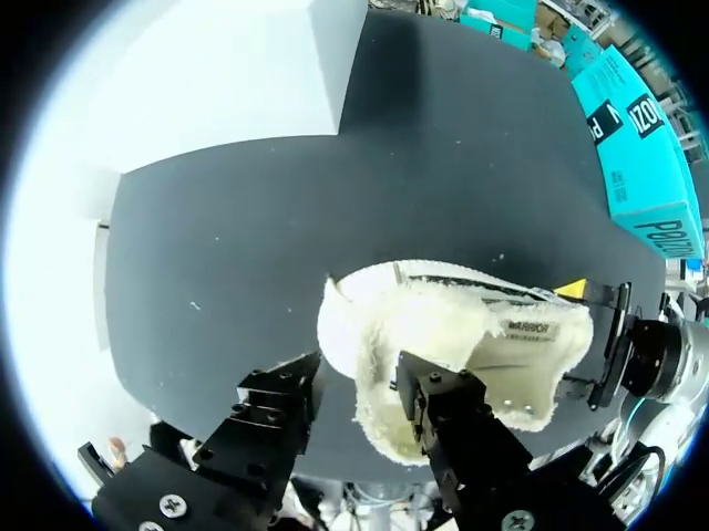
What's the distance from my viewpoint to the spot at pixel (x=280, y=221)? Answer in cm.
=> 19.6
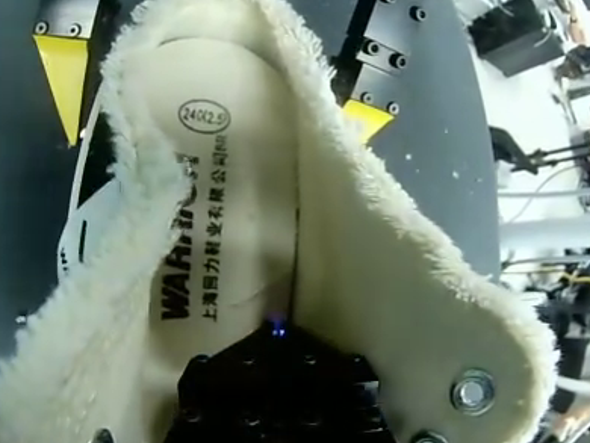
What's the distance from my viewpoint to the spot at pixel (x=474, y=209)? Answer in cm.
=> 20.3
